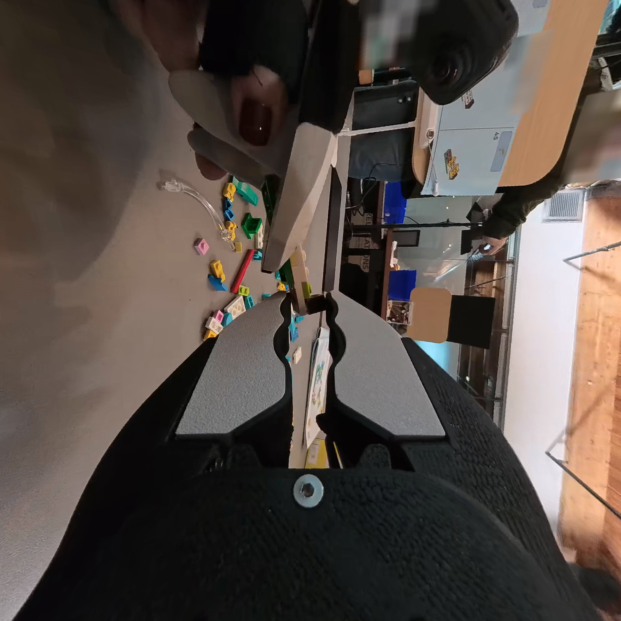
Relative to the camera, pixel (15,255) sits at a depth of 9.0 cm.
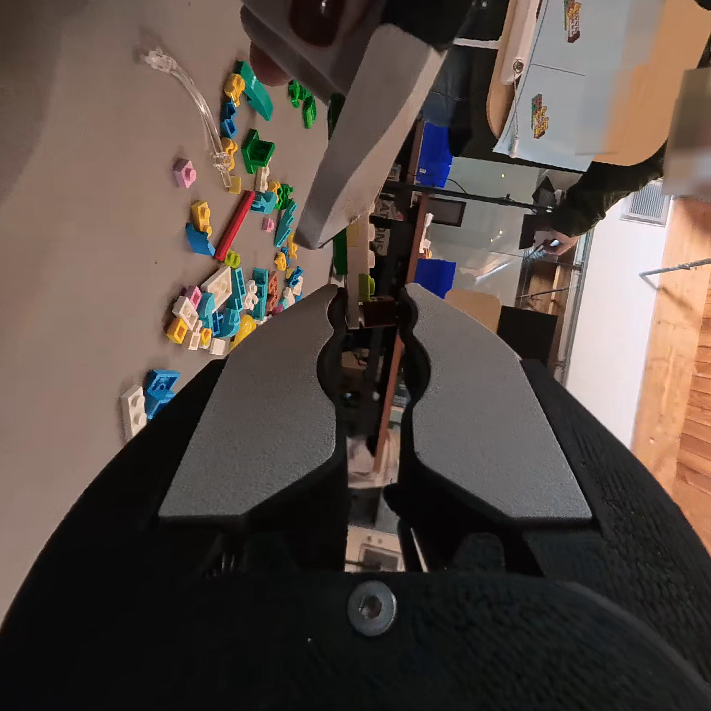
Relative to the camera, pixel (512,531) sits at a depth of 6.4 cm.
